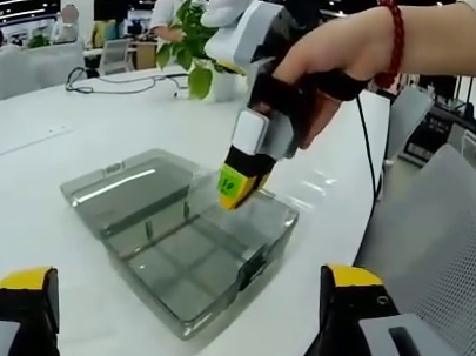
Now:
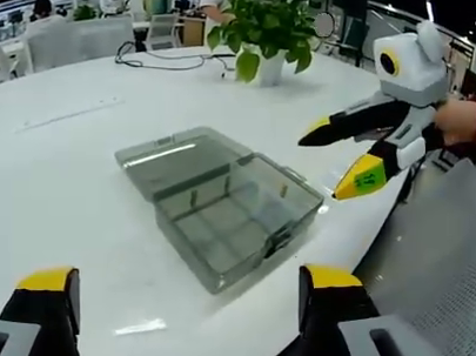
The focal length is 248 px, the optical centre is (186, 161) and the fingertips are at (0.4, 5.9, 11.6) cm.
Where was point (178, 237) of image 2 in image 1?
[133, 279]
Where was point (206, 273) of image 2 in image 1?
[170, 318]
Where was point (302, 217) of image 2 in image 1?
[278, 239]
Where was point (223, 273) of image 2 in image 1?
[189, 319]
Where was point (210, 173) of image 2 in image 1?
[167, 199]
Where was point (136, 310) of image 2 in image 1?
out of view
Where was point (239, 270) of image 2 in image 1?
[212, 310]
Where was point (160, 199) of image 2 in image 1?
[110, 235]
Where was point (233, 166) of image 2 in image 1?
[191, 188]
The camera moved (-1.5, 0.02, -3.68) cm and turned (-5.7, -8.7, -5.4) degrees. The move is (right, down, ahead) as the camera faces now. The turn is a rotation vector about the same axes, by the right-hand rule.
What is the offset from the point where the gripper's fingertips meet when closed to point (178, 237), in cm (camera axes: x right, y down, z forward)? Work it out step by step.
Match in image 1: (133, 279)
Lens distortion: too large to triangulate
Estimated depth ~ 22.0 cm
Right of the camera ~ -0.8 cm
Down from the camera ~ 7.0 cm
From the fingertips = (right, down, depth) - fingertips = (-0.8, 7.0, 22.0) - (0.4, 5.9, 11.6) = (-1.2, 1.1, 10.4) cm
Between the fingers? no
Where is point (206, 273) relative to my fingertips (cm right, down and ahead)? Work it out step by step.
Match in image 1: (170, 318)
Lens distortion: too large to triangulate
Estimated depth ~ 19.4 cm
Right of the camera ~ 1.6 cm
Down from the camera ~ 9.4 cm
From the fingertips = (right, down, depth) - fingertips = (1.6, 9.4, 19.4) - (0.4, 5.9, 11.6) = (1.2, 3.5, 7.8) cm
Between the fingers? no
